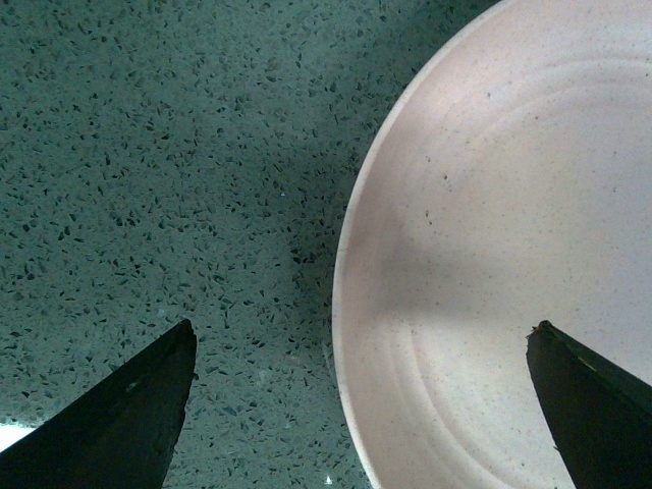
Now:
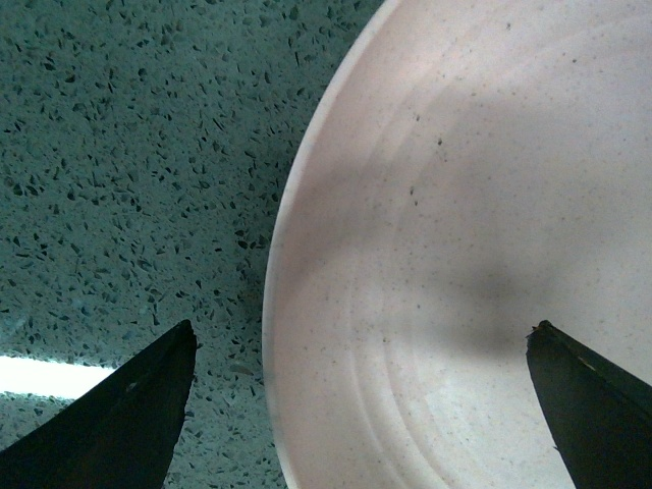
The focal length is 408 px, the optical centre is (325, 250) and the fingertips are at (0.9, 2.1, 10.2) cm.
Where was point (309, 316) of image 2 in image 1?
[357, 310]
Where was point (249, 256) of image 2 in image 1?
[302, 269]
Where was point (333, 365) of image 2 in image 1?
[375, 351]
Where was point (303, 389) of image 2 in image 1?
[356, 369]
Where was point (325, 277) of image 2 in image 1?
[367, 280]
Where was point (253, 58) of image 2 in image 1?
[303, 119]
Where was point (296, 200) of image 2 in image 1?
[353, 225]
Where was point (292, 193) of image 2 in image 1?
[351, 221]
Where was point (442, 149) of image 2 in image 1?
[447, 182]
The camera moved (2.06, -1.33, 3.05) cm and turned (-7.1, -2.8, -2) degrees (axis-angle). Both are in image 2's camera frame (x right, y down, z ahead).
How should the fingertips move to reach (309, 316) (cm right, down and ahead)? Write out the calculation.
Same point in image 1: (357, 310)
Lens distortion: small
Corrected for the turn = (357, 310) rotated by (7.1, 2.8, 2) degrees = (376, 261)
Parallax in x = 376 − 309 = 67 px
Pixels from centre = 376 − 325 = 51 px
Depth = (focal length × move right − pixels from centre × move ahead) ÷ parallax = (408 × 2.06 − 51 × 3.05) ÷ 67 = (840.48 − 155.55) ÷ 67 = 684.93 ÷ 67 = 10.2 cm
Right of the camera = (x − centre x) × depth ÷ focal length = (309 − 325) × 10.2 ÷ 408 = -0.4 cm
Down from the camera = (y − centre y) × depth ÷ focal length = (316 − 250) × 10.2 ÷ 408 = 1.6 cm
Offset = (right, down, depth) − fingertips = (-0.4, 1.6, 10.2) − (0.9, 2.1, 10.2) = (-1.3, -0.5, 0.0) cm
Between the fingers? yes
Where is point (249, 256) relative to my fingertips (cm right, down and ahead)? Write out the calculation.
Same point in image 1: (302, 269)
Lens distortion: small
Corrected for the turn = (302, 269) rotated by (7.1, 2.8, 2) degrees = (322, 218)
Parallax in x = 322 − 249 = 73 px
Pixels from centre = 322 − 325 = -3 px
Depth = (focal length × move right − pixels from centre × move ahead) ÷ parallax = (408 × 2.06 − (-3) × 3.05) ÷ 73 = (840.48 − (-9.15)) ÷ 73 = 849.63 ÷ 73 = 11.6 cm
Right of the camera = (x − centre x) × depth ÷ focal length = (249 − 325) × 11.6 ÷ 408 = -2.2 cm
Down from the camera = (y − centre y) × depth ÷ focal length = (256 − 250) × 11.6 ÷ 408 = 0.2 cm
Offset = (right, down, depth) − fingertips = (-2.2, 0.2, 11.6) − (0.9, 2.1, 10.2) = (-3.1, -1.9, 1.4) cm
Between the fingers? no
